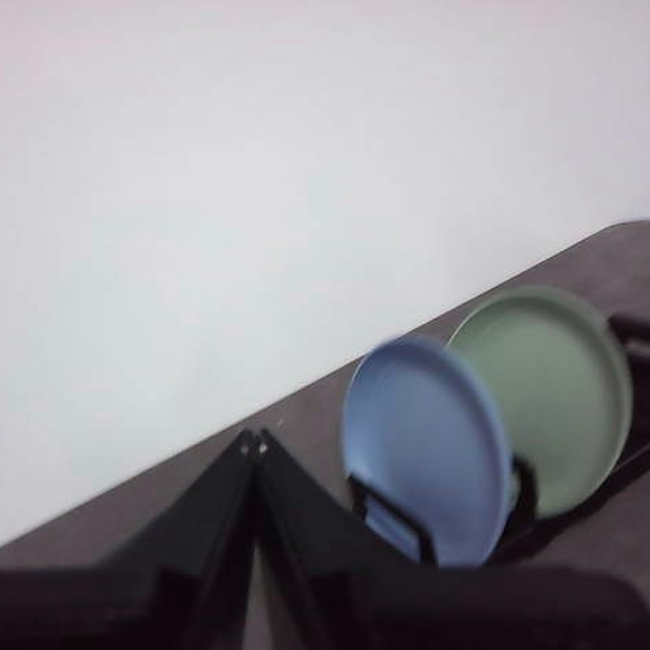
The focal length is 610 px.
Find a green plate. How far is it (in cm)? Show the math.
Position in the image: (549, 358)
Opposite edges: (505, 291), (605, 478)
Size in the image = √((605 - 505)² + (478 - 291)²) = 212 px
Physical size ≈ 17.4 cm
Distance from the camera = focal length · physical size / size in the image = 610 · 17.4 / 212 = 50.1 cm
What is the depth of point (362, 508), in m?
0.524
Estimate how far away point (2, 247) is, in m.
0.659
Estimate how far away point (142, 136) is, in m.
0.692
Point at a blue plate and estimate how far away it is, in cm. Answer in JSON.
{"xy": [425, 440], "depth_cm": 50.2}
